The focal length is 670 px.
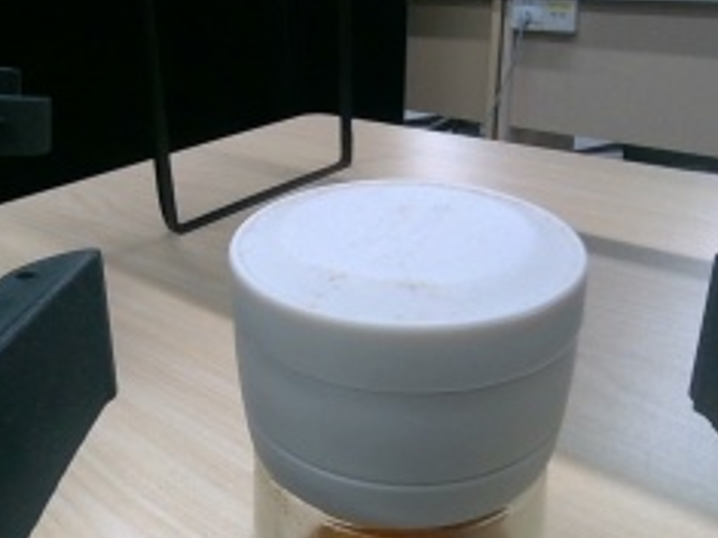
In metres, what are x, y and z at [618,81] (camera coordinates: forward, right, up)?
(1.792, 0.704, 0.511)

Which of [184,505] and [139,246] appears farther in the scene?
[139,246]

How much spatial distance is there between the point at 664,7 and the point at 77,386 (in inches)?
74.52

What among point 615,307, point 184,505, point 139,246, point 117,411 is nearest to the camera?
point 184,505

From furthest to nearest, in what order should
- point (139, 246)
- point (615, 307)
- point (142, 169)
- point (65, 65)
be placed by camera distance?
point (65, 65), point (142, 169), point (139, 246), point (615, 307)

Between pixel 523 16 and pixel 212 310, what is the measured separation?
176.5cm

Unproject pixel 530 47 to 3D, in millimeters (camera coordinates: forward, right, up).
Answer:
(1909, 496, 645)

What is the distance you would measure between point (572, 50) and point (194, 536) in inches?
73.58

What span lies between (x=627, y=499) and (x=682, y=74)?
67.35 inches

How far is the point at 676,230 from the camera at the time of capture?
48.7 cm

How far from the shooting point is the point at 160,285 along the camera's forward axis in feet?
1.339

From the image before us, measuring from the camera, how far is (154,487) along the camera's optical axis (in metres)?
0.257

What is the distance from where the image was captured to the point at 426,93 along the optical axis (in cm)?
218.5

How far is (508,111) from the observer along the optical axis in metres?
2.030

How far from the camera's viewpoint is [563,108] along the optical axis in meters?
1.916

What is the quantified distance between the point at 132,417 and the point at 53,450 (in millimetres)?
227

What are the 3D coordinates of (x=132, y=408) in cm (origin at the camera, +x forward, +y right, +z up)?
(30.0, -10.2, -6.2)

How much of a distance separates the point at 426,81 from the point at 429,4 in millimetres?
240

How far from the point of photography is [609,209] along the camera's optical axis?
1.724 feet

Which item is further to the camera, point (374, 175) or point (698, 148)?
point (698, 148)

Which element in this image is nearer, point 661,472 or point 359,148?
point 661,472

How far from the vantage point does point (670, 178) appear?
1.964 feet

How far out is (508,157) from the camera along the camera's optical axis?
0.658m
